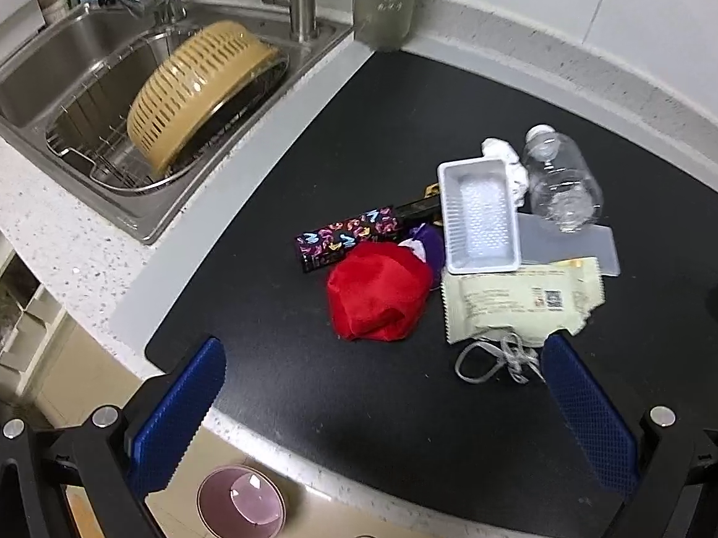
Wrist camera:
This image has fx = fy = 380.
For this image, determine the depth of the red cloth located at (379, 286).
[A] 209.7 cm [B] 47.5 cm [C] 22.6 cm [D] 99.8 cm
[C]
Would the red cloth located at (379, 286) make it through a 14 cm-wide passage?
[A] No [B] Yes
[B]
